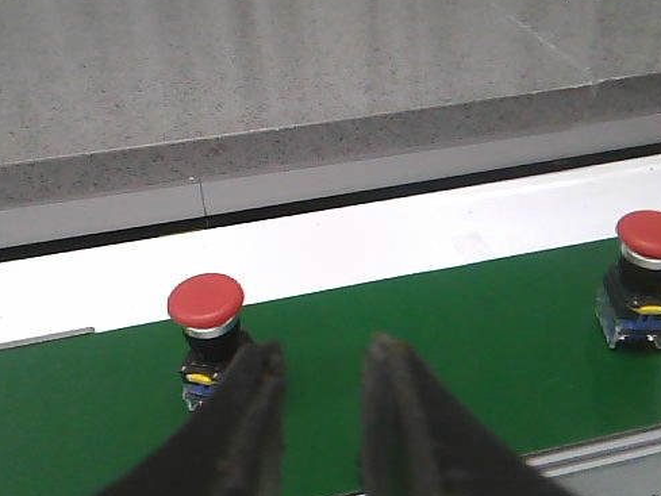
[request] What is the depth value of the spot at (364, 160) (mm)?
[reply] About 624 mm from the camera.
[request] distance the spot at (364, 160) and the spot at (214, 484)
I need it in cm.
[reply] It's about 56.8 cm.
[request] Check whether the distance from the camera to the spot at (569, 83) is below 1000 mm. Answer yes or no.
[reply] Yes
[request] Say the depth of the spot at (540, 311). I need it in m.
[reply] Somewhere near 0.416 m.
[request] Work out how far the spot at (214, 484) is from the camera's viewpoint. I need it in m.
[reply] Depth: 0.068 m.
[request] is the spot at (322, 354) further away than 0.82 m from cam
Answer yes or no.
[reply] No
